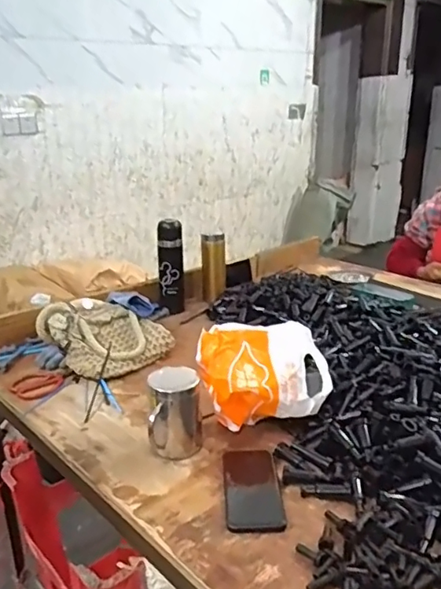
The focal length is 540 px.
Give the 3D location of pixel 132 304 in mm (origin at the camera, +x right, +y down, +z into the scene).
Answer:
(-189, 22, 1153)

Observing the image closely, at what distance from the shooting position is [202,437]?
0.837 m

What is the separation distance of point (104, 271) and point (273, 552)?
1.875m

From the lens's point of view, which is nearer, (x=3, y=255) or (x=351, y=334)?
(x=351, y=334)

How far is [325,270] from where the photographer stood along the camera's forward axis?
161.0 centimetres

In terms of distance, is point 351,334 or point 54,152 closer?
point 351,334

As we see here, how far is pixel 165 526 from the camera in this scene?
2.206 feet

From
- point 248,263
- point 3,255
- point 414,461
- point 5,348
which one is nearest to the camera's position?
point 414,461

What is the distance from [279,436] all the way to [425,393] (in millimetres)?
239

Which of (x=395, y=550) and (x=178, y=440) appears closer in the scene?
(x=395, y=550)

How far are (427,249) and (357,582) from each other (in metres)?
1.390

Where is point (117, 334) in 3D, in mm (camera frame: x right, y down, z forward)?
(-218, 85, 1132)

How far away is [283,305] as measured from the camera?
125.5 cm

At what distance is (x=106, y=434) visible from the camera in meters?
0.856

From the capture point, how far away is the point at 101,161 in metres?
2.741

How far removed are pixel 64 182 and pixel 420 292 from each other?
1868 mm

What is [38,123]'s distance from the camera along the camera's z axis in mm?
2471

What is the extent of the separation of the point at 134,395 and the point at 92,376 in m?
0.096

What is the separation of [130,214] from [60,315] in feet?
6.235

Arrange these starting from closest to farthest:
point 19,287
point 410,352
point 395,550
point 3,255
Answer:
point 395,550
point 410,352
point 19,287
point 3,255

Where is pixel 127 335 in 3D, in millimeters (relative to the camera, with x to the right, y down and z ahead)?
(-195, 86, 1125)

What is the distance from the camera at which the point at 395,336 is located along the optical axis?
3.428 feet

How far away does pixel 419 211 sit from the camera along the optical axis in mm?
1788
